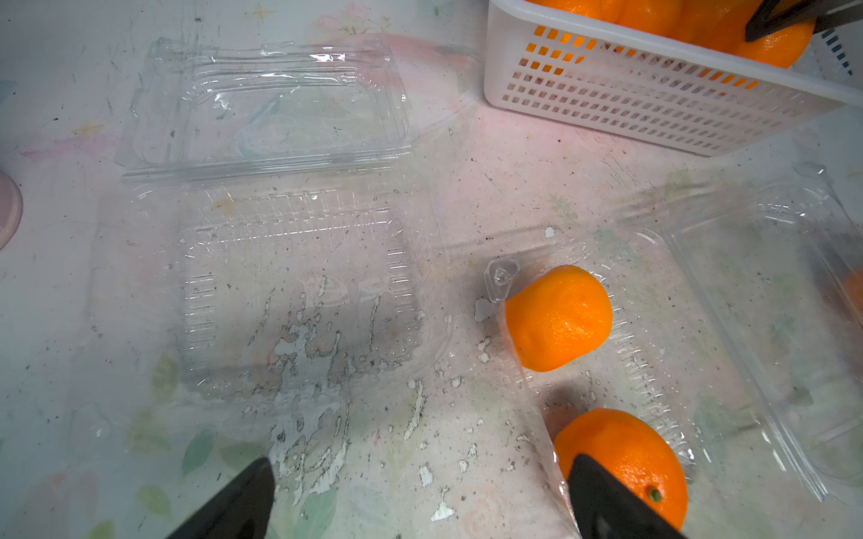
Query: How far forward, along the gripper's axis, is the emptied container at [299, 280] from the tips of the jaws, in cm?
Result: About 16 cm.
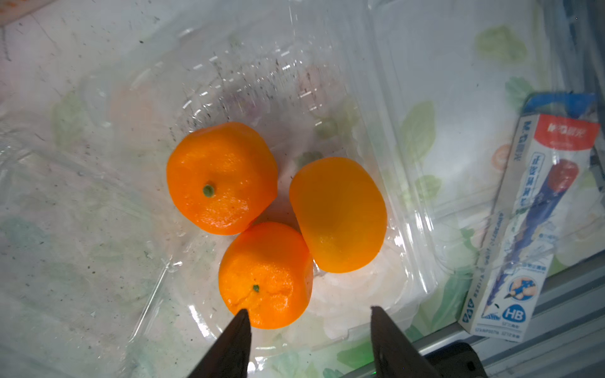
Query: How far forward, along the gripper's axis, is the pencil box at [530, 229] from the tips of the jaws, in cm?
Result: About 8 cm.
